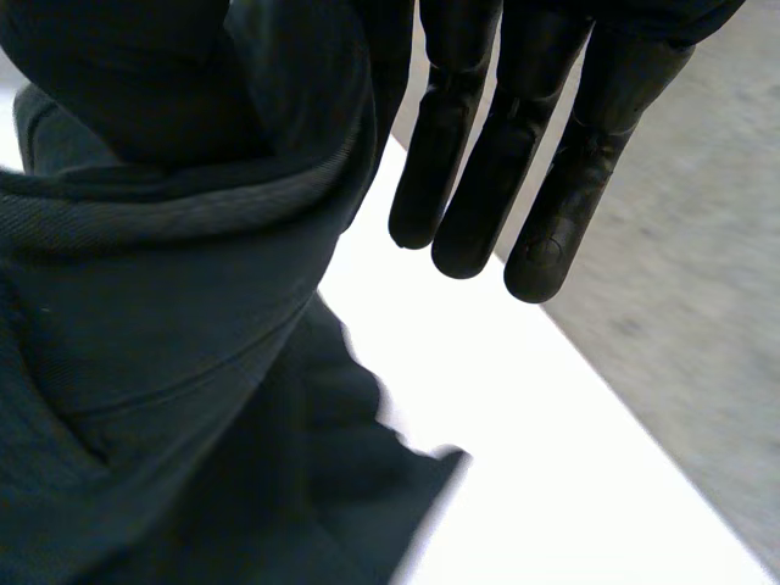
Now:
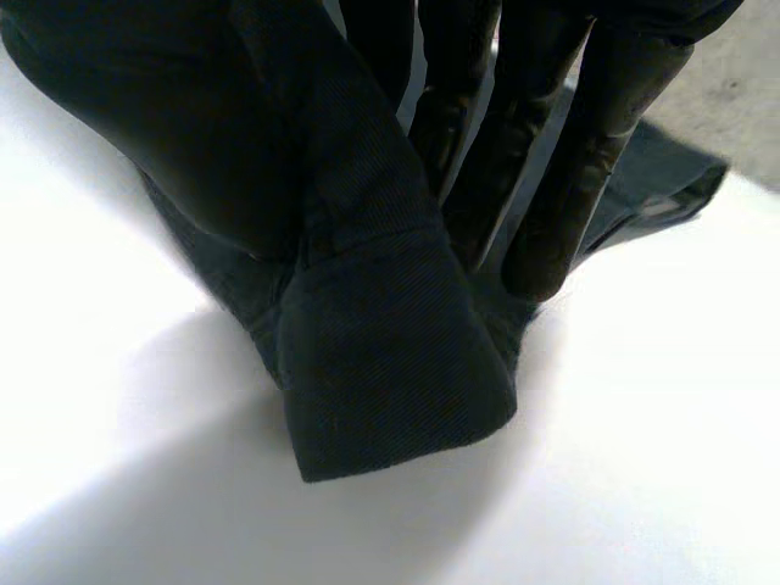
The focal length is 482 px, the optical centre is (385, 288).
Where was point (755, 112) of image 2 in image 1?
[643, 354]
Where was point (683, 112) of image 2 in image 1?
[588, 329]
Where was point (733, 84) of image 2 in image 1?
[631, 324]
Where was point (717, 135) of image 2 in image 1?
[611, 360]
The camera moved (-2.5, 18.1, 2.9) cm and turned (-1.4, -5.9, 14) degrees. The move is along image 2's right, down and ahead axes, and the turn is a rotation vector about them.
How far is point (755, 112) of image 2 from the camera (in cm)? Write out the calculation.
Match in image 1: (643, 354)
Lens distortion: small
Corrected for the turn = (643, 354) rotated by (1.4, 5.9, -14) degrees = (718, 271)
Shift in y = 271 - 112 = 159 px
Pixels from centre = 271 - 288 = -17 px
Depth = (focal length * move down - pixels from centre * move ahead) / shift = (482 * 18.1 - (-17) * 2.9) / 159 = (8724.2 - (-49.3)) / 159 = 8773.5 / 159 = 55.2 cm
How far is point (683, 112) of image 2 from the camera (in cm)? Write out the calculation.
Match in image 1: (588, 329)
Lens distortion: small
Corrected for the turn = (588, 329) rotated by (1.4, 5.9, -14) degrees = (651, 260)
Shift in y = 260 - 112 = 148 px
Pixels from centre = 260 - 288 = -28 px
Depth = (focal length * move down - pixels from centre * move ahead) / shift = (482 * 18.1 - (-28) * 2.9) / 148 = (8724.2 - (-81.2)) / 148 = 8805.4 / 148 = 59.5 cm
